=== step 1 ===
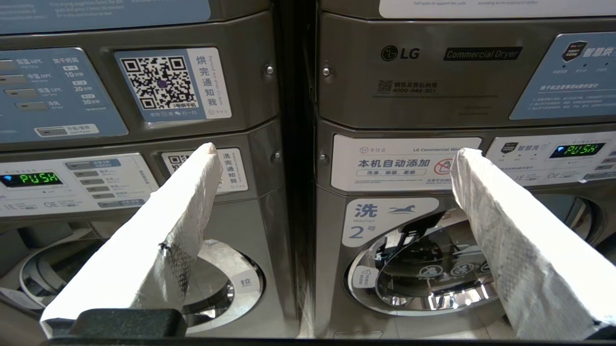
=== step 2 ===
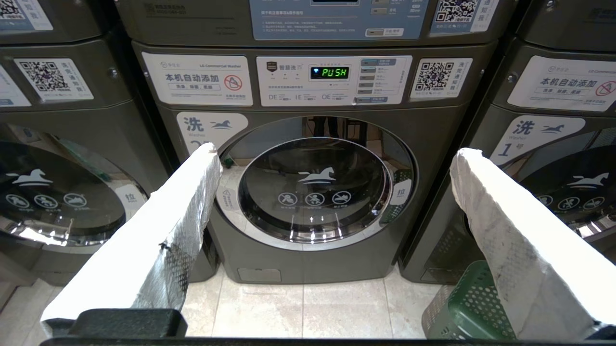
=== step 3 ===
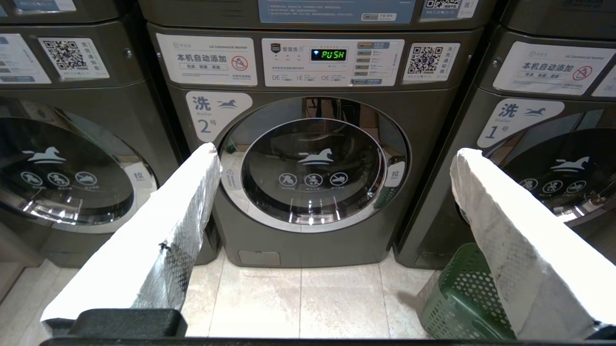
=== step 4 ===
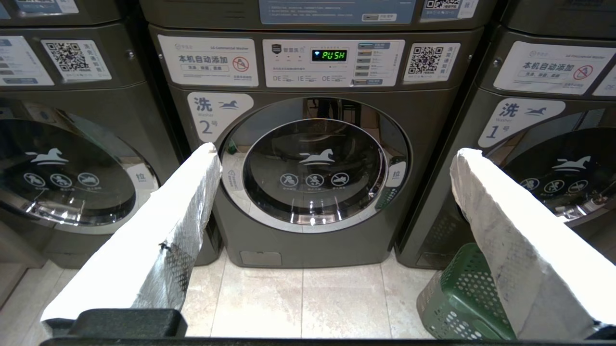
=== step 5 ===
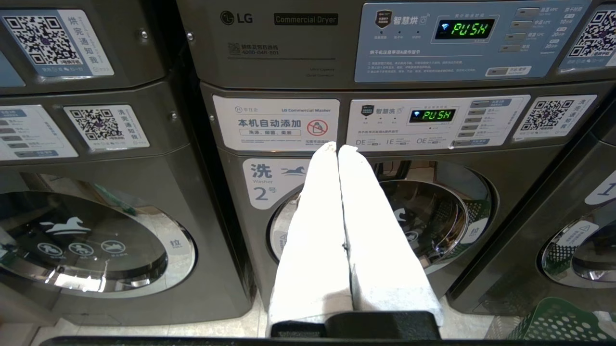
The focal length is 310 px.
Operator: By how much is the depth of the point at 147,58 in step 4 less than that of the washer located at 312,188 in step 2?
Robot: 15.0 cm
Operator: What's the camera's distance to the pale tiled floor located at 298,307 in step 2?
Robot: 119.8 cm
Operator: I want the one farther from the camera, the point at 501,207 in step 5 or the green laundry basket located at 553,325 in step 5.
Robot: The green laundry basket located at 553,325 in step 5
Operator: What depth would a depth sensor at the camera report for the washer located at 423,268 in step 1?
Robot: 72.0 cm
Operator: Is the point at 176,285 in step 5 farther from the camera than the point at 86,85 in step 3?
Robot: Yes
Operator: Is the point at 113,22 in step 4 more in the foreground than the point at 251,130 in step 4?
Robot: Yes
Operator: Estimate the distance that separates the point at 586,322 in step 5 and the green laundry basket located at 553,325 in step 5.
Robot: 8.6 cm
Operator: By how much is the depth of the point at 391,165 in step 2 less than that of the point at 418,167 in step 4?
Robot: 12.1 cm
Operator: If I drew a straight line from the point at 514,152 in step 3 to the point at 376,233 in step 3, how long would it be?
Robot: 51.1 cm
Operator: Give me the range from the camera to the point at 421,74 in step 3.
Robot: 67.7 cm
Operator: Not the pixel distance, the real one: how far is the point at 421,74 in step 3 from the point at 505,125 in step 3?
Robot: 26.1 cm
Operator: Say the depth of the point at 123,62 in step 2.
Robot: 60.2 cm
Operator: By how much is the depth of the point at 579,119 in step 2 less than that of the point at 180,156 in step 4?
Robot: 23.3 cm
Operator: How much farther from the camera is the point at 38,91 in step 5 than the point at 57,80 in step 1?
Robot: 13.0 cm
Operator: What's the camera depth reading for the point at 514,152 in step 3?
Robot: 82.0 cm
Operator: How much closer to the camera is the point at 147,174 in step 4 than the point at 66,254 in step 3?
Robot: 30.1 cm
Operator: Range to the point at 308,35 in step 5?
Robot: 38.8 cm
